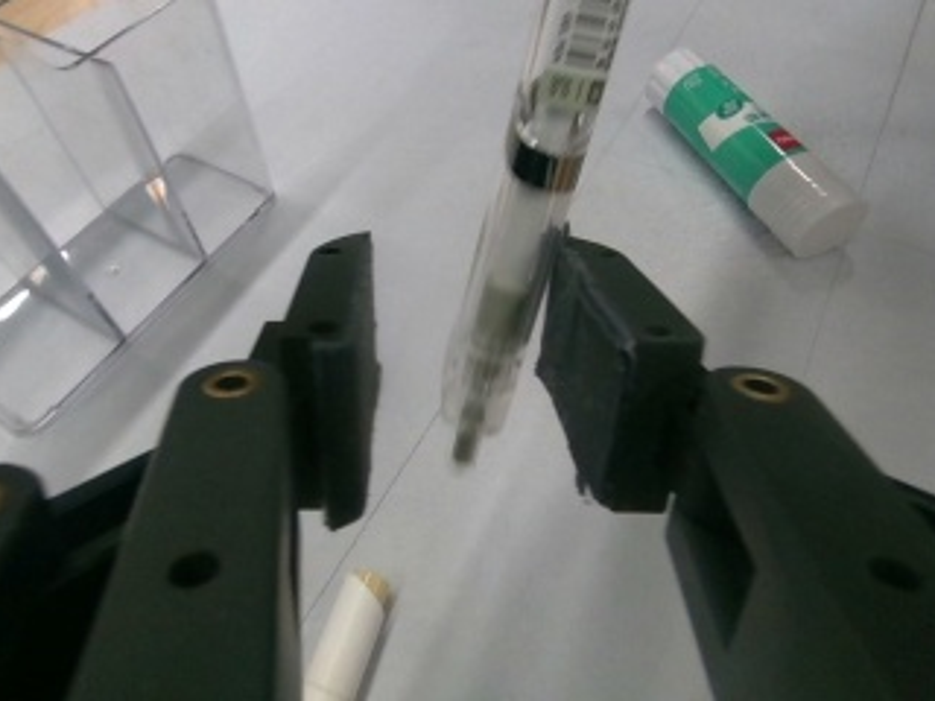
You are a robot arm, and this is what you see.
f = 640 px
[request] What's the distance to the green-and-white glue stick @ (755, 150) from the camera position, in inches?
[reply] 8.5 in, roughly.
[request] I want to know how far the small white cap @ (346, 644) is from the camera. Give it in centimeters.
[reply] The depth is 14.8 cm.
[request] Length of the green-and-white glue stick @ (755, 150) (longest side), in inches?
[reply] 3.9 in.
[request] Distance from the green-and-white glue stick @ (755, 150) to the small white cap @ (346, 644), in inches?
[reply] roughly 8.0 in
